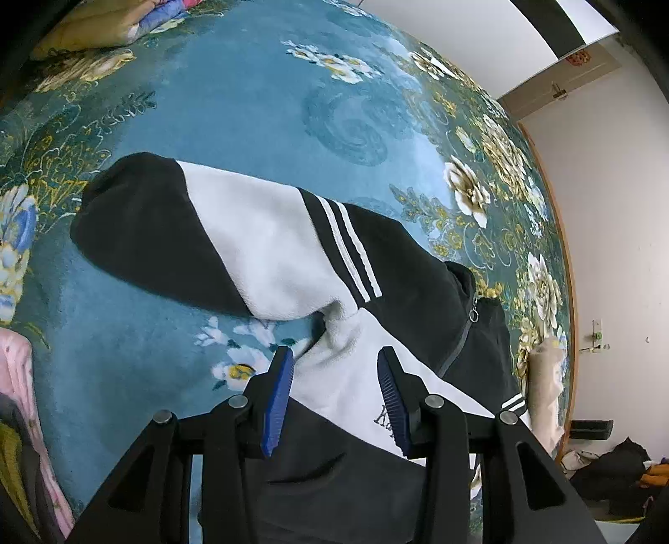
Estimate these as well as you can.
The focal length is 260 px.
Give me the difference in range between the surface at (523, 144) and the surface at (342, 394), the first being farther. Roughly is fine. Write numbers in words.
five hundred sixty-three millimetres
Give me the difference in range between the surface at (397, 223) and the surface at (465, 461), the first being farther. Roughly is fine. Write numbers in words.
two hundred forty-one millimetres
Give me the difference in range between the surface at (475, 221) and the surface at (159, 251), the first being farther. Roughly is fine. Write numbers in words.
two hundred thirty-seven millimetres
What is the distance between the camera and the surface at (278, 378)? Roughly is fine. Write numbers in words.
ninety-one millimetres
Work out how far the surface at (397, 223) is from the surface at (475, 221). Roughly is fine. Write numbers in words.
two hundred sixty-six millimetres
